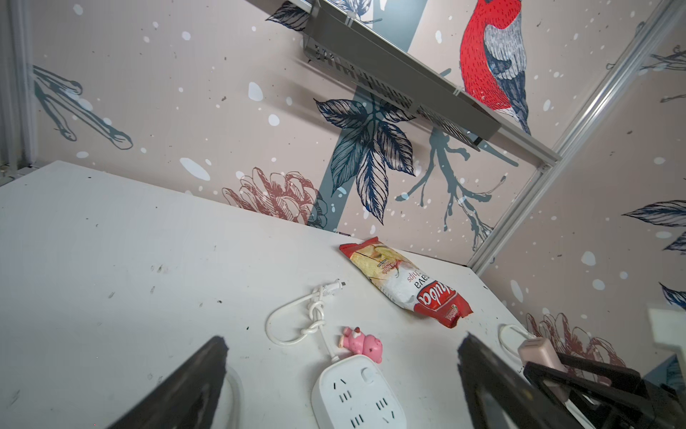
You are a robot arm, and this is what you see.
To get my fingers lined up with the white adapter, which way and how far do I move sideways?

Just about 1.7 centimeters right.

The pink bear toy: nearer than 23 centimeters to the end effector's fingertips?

No.

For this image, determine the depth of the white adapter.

The white adapter sits about 28.4 centimeters away.

